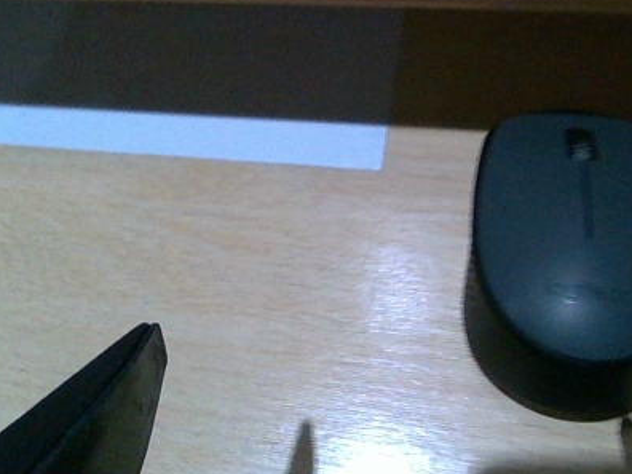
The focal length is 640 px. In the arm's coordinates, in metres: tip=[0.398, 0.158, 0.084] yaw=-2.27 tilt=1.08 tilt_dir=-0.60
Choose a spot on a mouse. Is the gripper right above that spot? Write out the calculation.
Mouse: pixel (580, 259)
Going straight down, the gripper lands at: (435, 443)
Error right in the image: about 0.040 m
Error up in the image: about 0.038 m
Image right, in the arm's axes = (cos(yaw), sin(yaw)) = (cos(-2.27), sin(-2.27)) = (-0.644, -0.765)
Image up, in the arm's axes = (-sin(yaw), cos(yaw)) = (0.765, -0.644)
Move = error right * image right + error up * image up = 0.040 * (-0.644, -0.765) + 0.038 * (0.765, -0.644) = (0.003, -0.055) m
Goal = tip + move = (0.398, 0.158) + (0.003, -0.055) = (0.401, 0.103) m
Distance to move = sqrt(0.003^2 + (-0.055)^2) = 0.055 m
Lined up (within 0.02 m)? 0.055 >= 0.02, so no
